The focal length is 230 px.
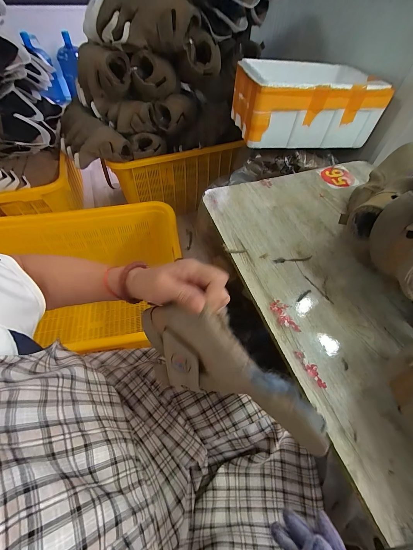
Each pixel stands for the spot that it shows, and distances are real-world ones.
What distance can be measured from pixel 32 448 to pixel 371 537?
2.824 ft

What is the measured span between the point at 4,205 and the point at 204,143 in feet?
3.009

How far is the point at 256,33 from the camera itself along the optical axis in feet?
3.560

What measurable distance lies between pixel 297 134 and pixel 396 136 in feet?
1.003

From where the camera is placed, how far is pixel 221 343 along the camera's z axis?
0.721 ft

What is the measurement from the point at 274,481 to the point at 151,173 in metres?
1.212

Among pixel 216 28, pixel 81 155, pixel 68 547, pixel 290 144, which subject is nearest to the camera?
pixel 68 547

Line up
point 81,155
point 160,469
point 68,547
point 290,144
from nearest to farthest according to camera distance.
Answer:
point 68,547, point 160,469, point 290,144, point 81,155

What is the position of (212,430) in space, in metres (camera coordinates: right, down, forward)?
(0.009, 0.245, 0.368)

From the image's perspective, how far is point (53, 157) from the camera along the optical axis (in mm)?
1098

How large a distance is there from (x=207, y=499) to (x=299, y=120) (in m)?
0.911

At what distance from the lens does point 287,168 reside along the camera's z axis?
0.815 m

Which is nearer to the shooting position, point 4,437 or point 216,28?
point 4,437

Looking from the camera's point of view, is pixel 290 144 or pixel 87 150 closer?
pixel 290 144

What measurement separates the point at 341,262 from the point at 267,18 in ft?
3.974

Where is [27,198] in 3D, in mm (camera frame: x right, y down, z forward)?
(-708, -302, 921)

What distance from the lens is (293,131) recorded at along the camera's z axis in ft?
2.372

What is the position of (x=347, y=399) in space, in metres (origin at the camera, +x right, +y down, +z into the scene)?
(0.226, 0.201, 0.374)

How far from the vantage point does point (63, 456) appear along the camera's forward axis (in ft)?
0.578

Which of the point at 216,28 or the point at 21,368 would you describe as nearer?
the point at 21,368

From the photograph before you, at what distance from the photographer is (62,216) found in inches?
32.54

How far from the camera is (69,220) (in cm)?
83.6

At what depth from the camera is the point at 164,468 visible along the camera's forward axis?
319 millimetres
